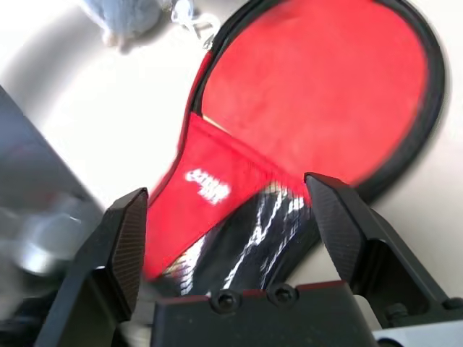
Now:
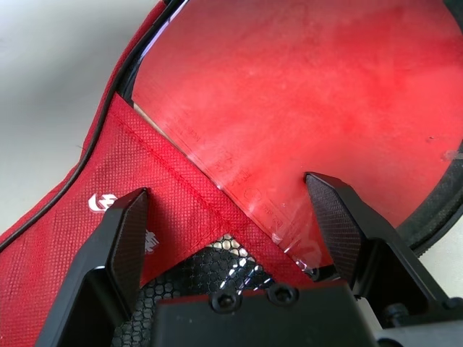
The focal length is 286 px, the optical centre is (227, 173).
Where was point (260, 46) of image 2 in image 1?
[282, 80]
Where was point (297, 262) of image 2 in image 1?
hidden
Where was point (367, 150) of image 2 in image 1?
[368, 136]
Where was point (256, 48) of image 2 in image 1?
[280, 82]
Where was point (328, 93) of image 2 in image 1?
[333, 103]
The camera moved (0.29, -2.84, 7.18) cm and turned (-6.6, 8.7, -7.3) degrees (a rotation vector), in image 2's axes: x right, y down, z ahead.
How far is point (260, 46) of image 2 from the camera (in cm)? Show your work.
In image 1: (282, 80)
Lens distortion: small
Without the rotation = (282, 80) rotated by (6.6, -8.7, 7.3) degrees = (253, 50)
Disparity in x = 253 - 260 = -7 px, too small to triangulate
Depth by eye: about 15.8 cm
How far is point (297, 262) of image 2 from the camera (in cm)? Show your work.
In image 1: hidden, so can't triangulate
Depth by eye: about 14.8 cm
